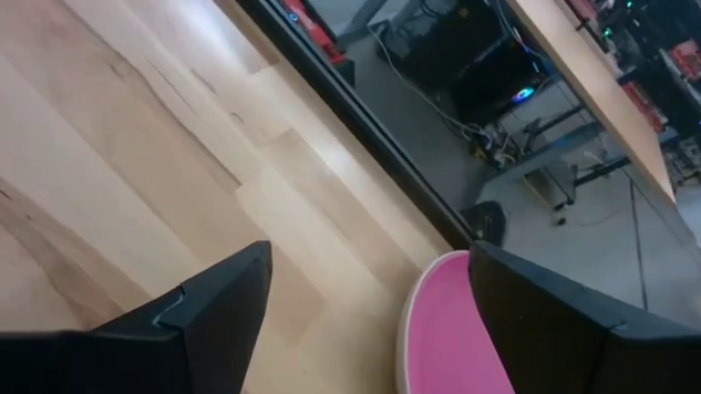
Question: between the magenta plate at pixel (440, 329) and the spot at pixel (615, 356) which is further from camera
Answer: The magenta plate at pixel (440, 329).

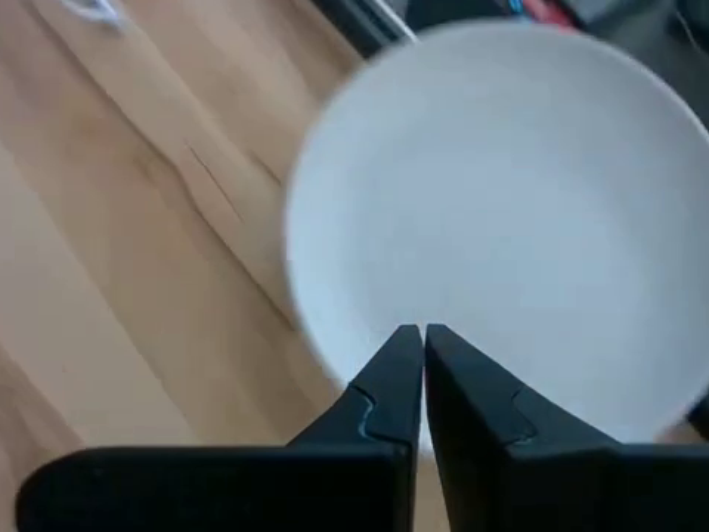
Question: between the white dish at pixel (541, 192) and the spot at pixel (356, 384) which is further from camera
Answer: The white dish at pixel (541, 192).

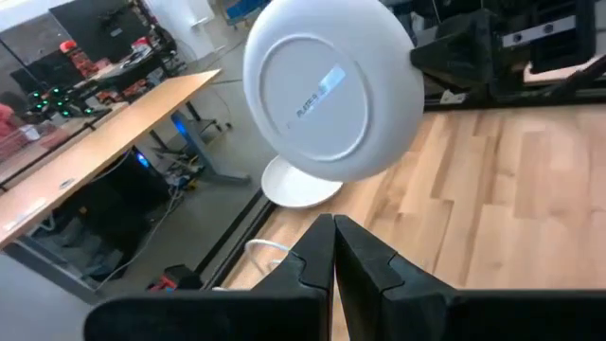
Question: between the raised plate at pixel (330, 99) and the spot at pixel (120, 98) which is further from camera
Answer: The spot at pixel (120, 98).

